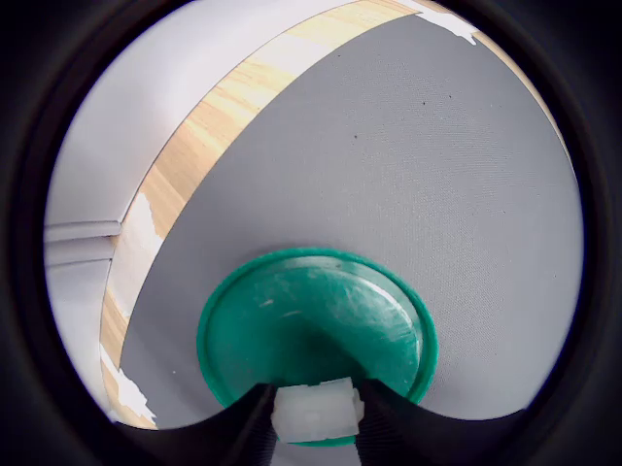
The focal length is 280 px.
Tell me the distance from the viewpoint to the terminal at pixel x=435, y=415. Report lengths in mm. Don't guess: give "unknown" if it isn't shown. unknown
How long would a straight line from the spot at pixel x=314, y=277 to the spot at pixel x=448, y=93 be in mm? That's roughly 95 millimeters.
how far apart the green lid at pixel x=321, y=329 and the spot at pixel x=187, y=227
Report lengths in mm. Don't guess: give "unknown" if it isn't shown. ~63 millimeters
